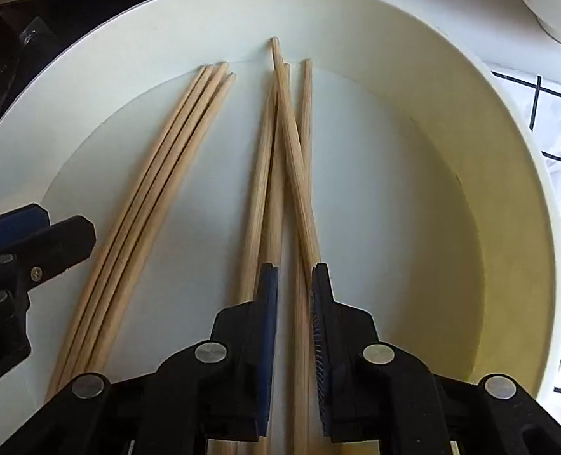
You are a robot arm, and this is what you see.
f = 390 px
Input: I'd like the distance from the camera to the surface at (377, 7).
(a) 0.147 m
(b) 0.302 m
Output: a
Input: Say how far the large white plate at (513, 162) is from the surface at (540, 410).
(a) 0.049 m
(b) 0.087 m
(c) 0.028 m
Output: b
Input: Estimate the distance that separates the surface at (459, 168) and the surface at (362, 212).
(a) 0.049 m
(b) 0.083 m
(c) 0.017 m
(d) 0.029 m
Output: a
Input: How far off is the large white plate at (513, 162) from whoever took this picture?
(a) 0.027 m
(b) 0.070 m
(c) 0.043 m
(d) 0.115 m
Output: d
Input: What distance is the surface at (363, 21) from the camera at?
(a) 0.160 m
(b) 0.093 m
Output: a
